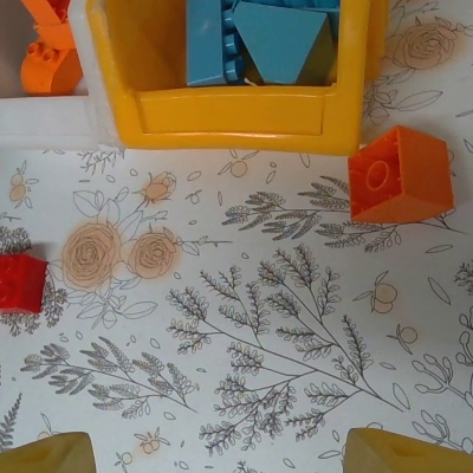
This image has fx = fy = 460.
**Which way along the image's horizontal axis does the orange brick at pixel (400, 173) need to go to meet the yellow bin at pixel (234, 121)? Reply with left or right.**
left

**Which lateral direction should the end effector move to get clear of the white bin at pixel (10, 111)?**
right

